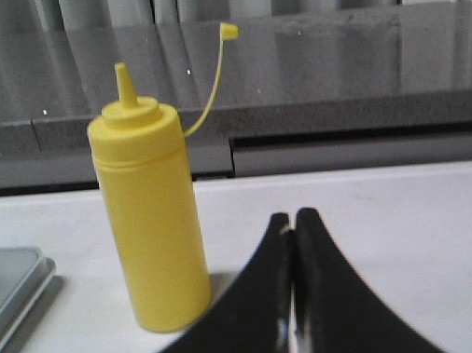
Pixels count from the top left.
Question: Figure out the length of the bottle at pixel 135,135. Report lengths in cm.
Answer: 20.0 cm.

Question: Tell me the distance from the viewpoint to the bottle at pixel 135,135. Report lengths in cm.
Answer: 28.9 cm.

